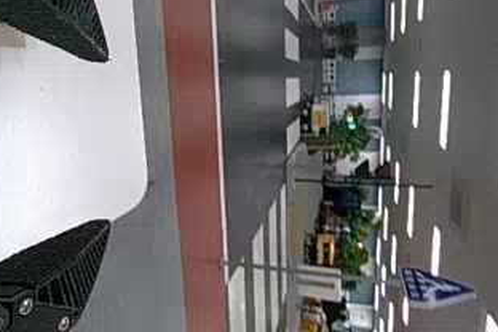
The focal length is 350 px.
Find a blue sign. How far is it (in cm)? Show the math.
Pixel: (433, 292)
Endpoints: (404, 288), (471, 288)
Span in the image = 471 − 404 = 67 px
Actual span ≈ 48.1 cm
Distance from the camera = focal length × actual span / span in the image = 350 × 48.1 / 67 = 251.3 cm
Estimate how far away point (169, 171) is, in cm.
220.3
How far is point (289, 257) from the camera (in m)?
6.81
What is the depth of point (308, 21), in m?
10.35
